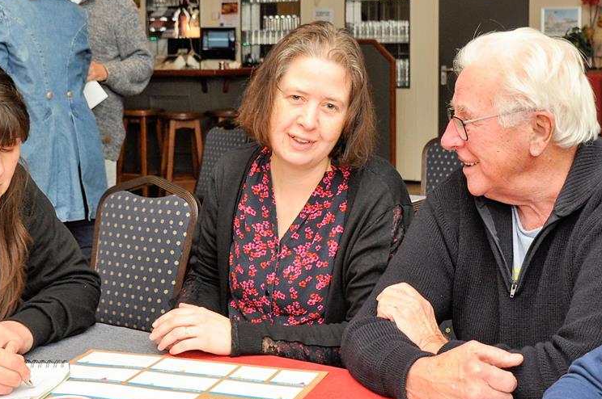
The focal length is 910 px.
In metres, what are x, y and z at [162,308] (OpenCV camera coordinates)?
(-0.44, 0.35, 2.95)

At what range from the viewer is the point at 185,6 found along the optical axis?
37.1 feet

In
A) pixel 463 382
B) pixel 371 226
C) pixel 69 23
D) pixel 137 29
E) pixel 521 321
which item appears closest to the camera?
pixel 463 382

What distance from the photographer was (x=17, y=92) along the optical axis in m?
2.11

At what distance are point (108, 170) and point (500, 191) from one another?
3.15 metres

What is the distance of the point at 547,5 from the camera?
31.6 feet

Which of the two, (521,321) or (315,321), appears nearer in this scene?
(521,321)

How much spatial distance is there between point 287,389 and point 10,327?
0.65 meters

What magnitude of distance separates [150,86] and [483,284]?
23.0 ft

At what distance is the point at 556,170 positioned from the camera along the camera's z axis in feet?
6.55

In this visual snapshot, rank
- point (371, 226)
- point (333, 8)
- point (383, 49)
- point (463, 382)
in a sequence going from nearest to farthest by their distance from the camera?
1. point (463, 382)
2. point (371, 226)
3. point (383, 49)
4. point (333, 8)

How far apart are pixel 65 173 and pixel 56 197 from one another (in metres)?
0.11

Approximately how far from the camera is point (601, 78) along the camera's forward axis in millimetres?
8182

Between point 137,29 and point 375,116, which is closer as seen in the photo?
point 375,116

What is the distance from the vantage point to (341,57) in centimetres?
248

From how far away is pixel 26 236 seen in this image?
218 centimetres

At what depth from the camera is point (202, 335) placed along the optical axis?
1.93 meters

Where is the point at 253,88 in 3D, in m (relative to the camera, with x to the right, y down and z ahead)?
(-0.13, -0.31, 2.56)

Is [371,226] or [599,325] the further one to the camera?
[371,226]

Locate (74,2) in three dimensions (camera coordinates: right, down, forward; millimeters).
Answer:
(-1078, -944, 4485)

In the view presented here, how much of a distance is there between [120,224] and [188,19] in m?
8.58

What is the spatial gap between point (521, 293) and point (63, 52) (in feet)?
8.89

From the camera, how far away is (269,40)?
10.9 meters
